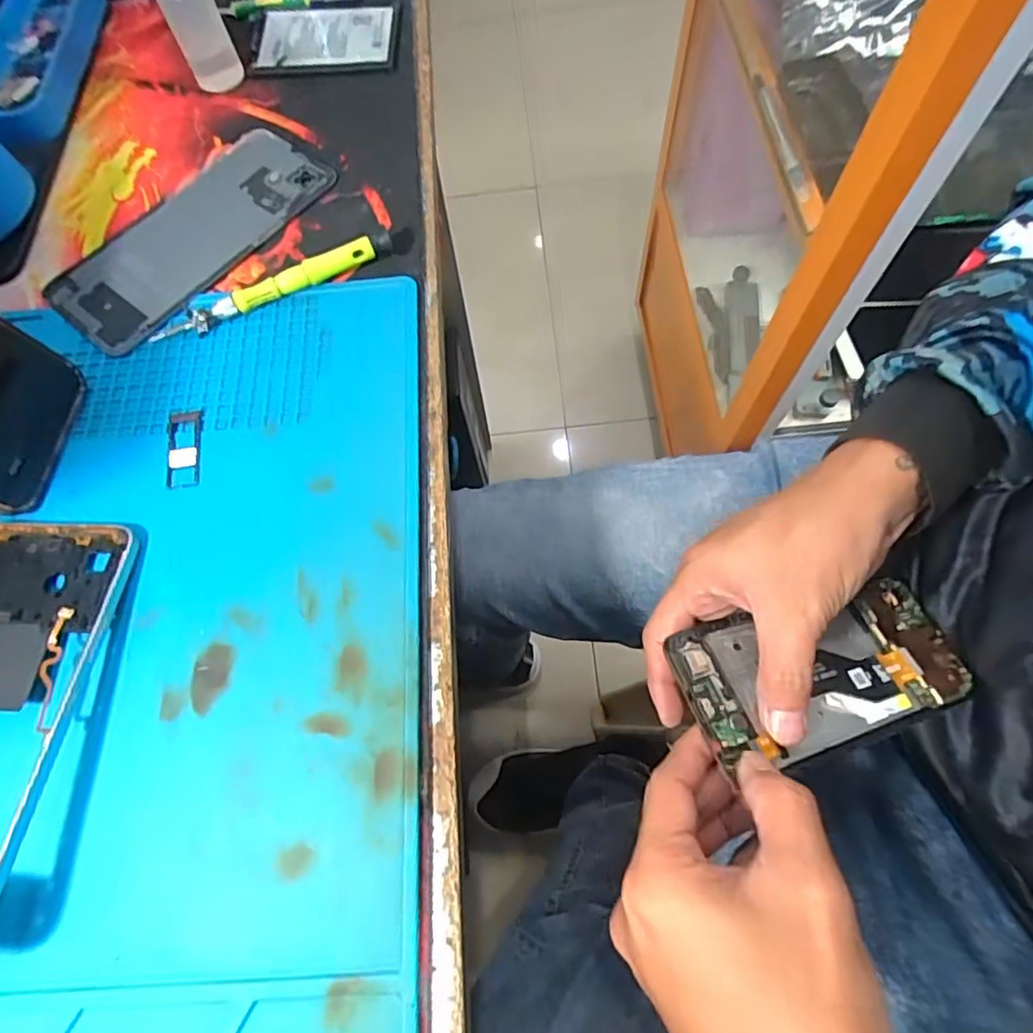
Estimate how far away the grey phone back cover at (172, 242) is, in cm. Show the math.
Endpoints: (75, 328), (307, 152)
Physical span ≈ 16.4 cm
Span in pixels = √((307 − 75)² + (328 − 152)²) = 291 px
Focal length ≈ 610 px
Distance = focal length × physical span ÷ span in pixels = 610 × 16.4 ÷ 291 = 34.4 cm
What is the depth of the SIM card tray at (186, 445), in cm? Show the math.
Endpoints: (185, 412), (184, 487)
Physical span ≈ 3.6 cm
Span in pixels = √((185 − 184)² + (487 − 412)²) = 75 px
Distance = focal length × physical span ÷ span in pixels = 610 × 3.6 ÷ 75 = 29.3 cm
